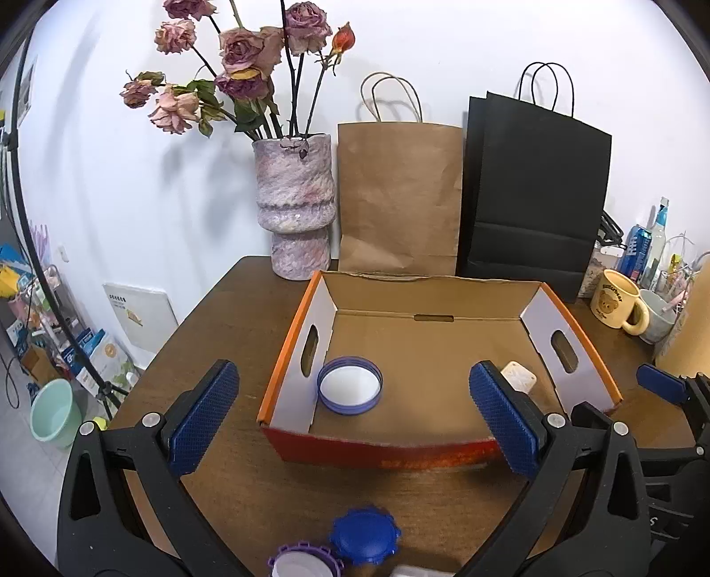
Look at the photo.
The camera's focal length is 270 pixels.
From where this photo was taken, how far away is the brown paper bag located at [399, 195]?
The photo places the brown paper bag located at [399, 195] at a depth of 408 millimeters.
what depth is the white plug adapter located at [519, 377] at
Relative to the camera, the white plug adapter located at [519, 377] sits at a depth of 232 millimeters.
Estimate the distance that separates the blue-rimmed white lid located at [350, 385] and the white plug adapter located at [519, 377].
From the blue-rimmed white lid located at [350, 385] to the white plug adapter located at [519, 377] it is 179 millimeters.
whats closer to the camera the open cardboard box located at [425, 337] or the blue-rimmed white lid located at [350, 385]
Of the open cardboard box located at [425, 337] and the blue-rimmed white lid located at [350, 385], the one in front from the camera's view is the blue-rimmed white lid.
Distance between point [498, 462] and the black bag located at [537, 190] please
distance from point [498, 462] to the black bag located at [537, 190] is roughly 362 millimeters
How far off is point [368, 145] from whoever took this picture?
The camera sees point [368, 145] at a depth of 392 millimeters.
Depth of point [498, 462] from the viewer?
In this image, the depth of point [498, 462] is roughly 184 millimeters.
